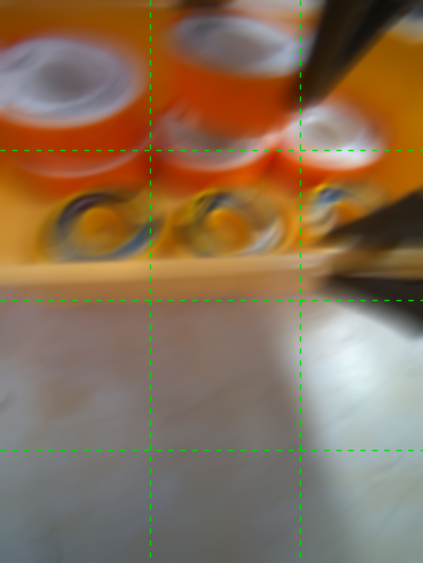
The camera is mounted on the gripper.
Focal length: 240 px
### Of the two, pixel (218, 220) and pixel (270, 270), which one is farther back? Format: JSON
{"estimate": "pixel (218, 220)"}

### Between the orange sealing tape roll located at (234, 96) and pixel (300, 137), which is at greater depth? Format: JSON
{"estimate": "pixel (300, 137)"}

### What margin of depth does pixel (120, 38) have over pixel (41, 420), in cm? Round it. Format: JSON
{"estimate_cm": 3}

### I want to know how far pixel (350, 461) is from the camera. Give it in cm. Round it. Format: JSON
{"estimate_cm": 11}

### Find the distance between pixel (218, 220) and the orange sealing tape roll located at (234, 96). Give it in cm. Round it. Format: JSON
{"estimate_cm": 6}

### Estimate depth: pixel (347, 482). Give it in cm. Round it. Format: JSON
{"estimate_cm": 11}

